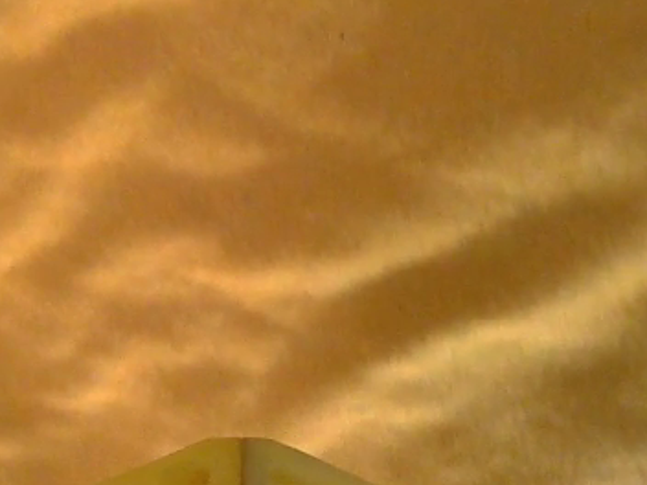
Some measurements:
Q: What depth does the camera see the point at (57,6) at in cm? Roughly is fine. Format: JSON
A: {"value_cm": 10}
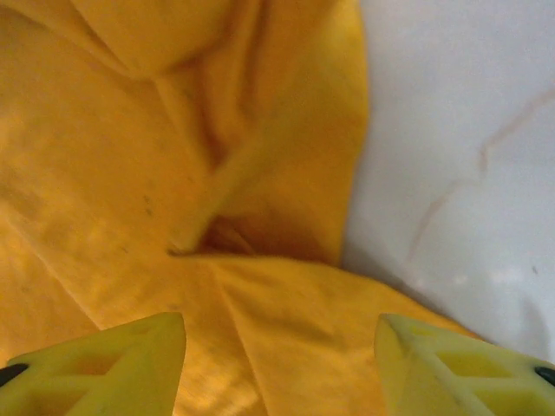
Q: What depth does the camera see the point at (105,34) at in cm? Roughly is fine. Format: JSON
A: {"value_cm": 13}
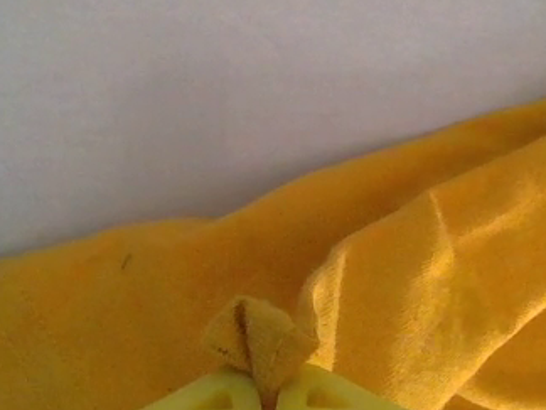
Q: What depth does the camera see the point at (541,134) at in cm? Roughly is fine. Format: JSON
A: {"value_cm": 18}
